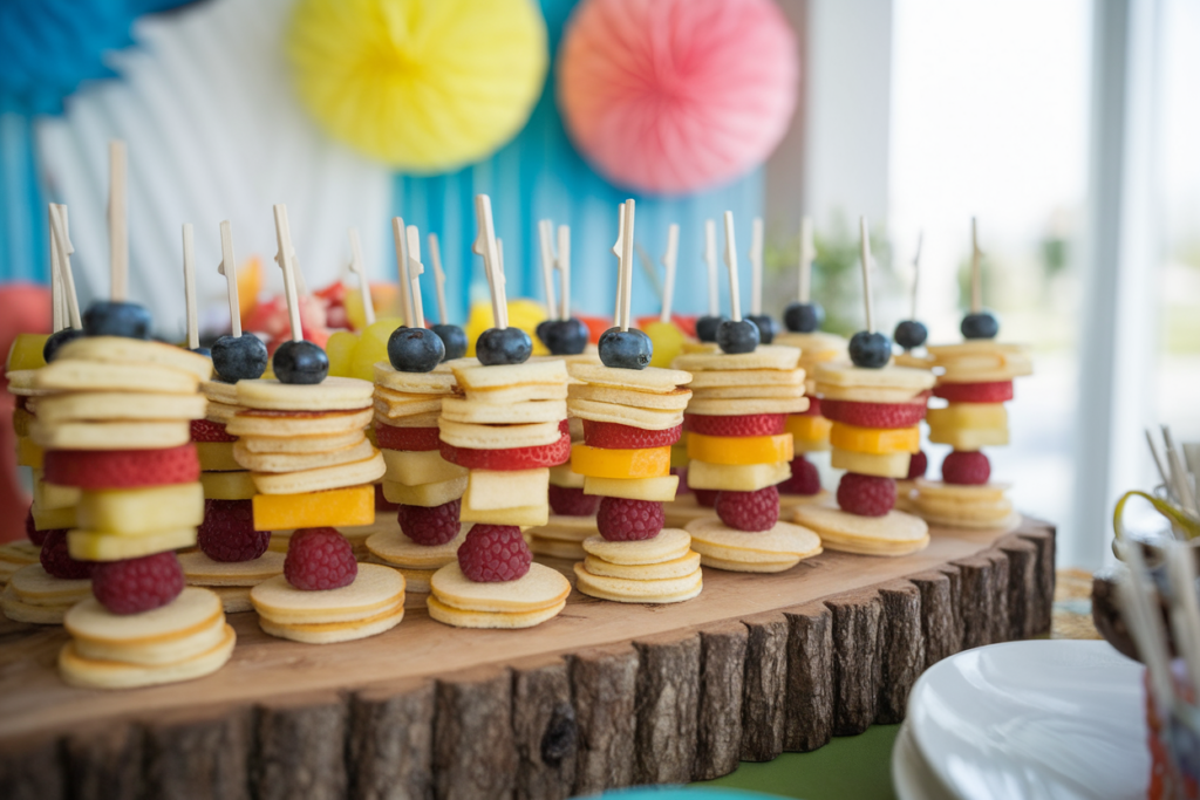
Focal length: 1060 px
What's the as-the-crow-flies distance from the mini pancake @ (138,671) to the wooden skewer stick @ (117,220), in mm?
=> Approximately 127 mm.
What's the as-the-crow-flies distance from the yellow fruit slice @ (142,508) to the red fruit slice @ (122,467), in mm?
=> Approximately 13 mm.
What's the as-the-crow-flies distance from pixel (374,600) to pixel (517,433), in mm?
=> Approximately 70 mm.
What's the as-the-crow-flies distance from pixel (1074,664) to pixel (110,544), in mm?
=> Approximately 299 mm.
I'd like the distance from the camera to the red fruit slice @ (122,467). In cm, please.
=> Approximately 29.8 cm.
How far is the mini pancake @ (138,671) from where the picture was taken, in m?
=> Approximately 0.300 m.
